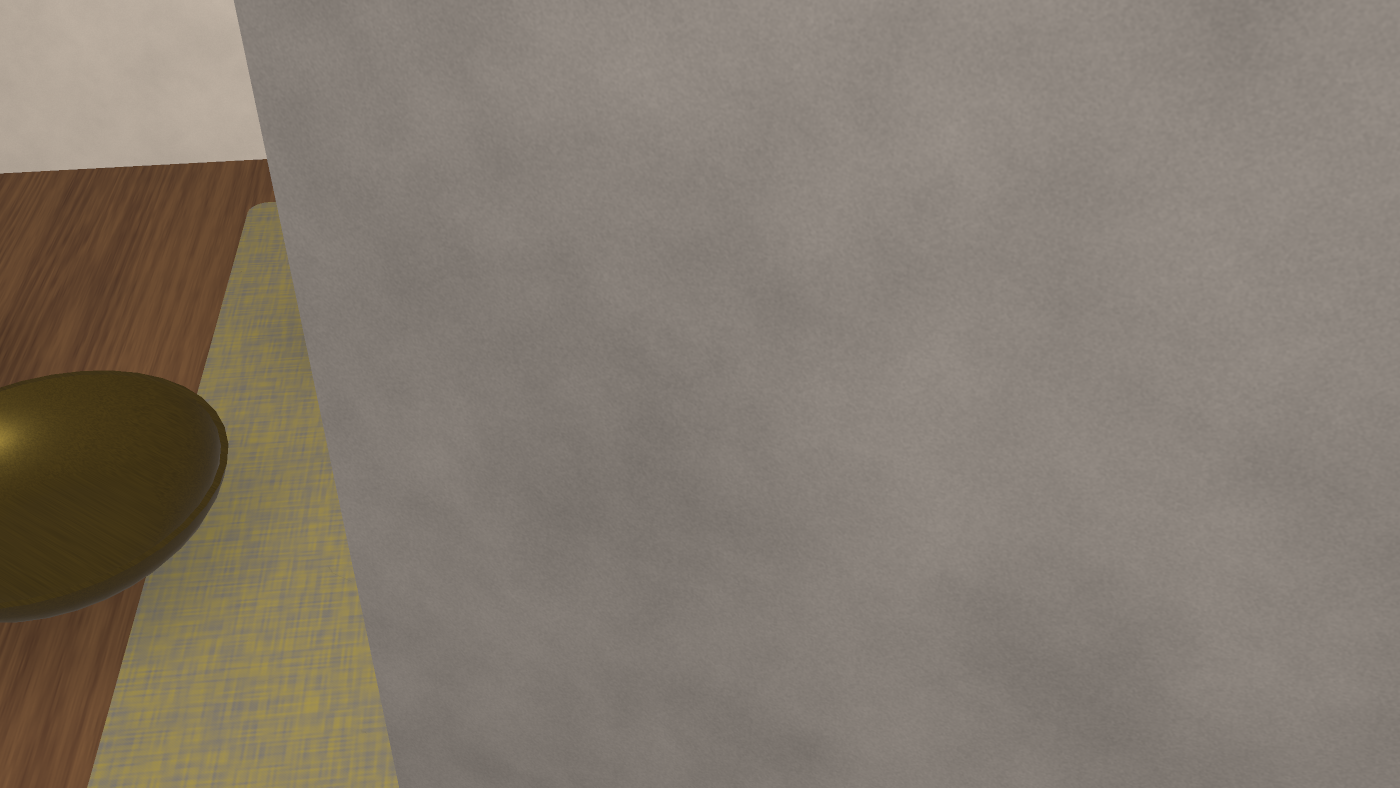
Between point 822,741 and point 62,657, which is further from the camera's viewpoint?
point 62,657

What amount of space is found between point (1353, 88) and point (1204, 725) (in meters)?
0.132

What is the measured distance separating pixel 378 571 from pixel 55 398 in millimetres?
326

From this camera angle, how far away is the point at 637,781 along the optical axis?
35.8cm

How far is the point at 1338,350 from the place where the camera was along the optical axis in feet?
0.696

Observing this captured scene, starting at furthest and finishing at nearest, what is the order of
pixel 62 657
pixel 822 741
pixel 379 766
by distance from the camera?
pixel 62 657
pixel 379 766
pixel 822 741

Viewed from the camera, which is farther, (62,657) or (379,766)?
(62,657)

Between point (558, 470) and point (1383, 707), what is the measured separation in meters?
0.167

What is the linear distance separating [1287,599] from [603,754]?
181 millimetres

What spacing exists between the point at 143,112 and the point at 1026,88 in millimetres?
869

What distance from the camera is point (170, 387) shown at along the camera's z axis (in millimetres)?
597

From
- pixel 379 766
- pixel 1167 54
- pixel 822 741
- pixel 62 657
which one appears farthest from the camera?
pixel 62 657

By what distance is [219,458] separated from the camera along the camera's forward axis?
22.12 inches

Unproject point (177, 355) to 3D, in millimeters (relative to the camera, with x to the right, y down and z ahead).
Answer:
(-258, -19, 679)

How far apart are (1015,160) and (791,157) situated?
3.8cm

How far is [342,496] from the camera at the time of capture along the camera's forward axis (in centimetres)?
33.9

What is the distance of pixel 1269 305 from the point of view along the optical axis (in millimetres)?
212

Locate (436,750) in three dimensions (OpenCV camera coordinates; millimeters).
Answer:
(-75, 101, 390)

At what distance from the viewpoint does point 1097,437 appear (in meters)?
0.239

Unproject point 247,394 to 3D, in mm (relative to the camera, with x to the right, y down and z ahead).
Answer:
(-214, 0, 651)

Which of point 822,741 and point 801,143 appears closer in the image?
point 801,143

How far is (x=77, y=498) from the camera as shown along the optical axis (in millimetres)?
587

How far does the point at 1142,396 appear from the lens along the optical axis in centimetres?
23.1
